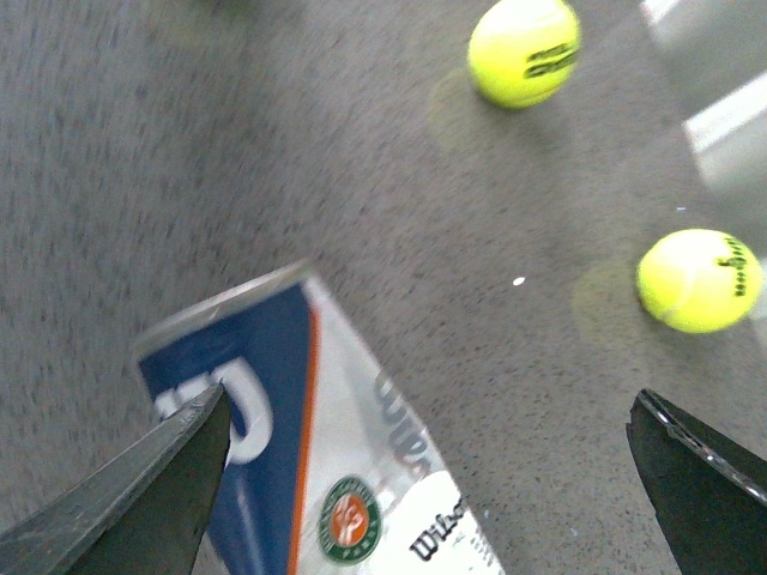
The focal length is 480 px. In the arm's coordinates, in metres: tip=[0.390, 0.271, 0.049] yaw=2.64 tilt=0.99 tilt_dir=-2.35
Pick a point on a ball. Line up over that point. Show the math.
Ball: pixel (699, 278)
Where the gripper would land: (279, 453)
Gap right in the image: about 0.235 m
Gap up in the image: about 0.108 m
Image right, in the arm's axes = (cos(yaw), sin(yaw)) = (cos(2.64), sin(2.64)) = (-0.877, 0.481)
Image up, in the arm's axes = (-sin(yaw), cos(yaw)) = (-0.481, -0.877)
Move = gap right * image right + gap up * image up = 0.235 * (-0.877, 0.481) + 0.108 * (-0.481, -0.877) = (-0.258, 0.018) m
Target = tip + move = (0.390, 0.271) + (-0.258, 0.018) = (0.132, 0.289) m
Distance to move = sqrt((-0.258)^2 + 0.018^2) = 0.259 m
Lined up already (within 0.02 m)? 0.259 >= 0.02, so no
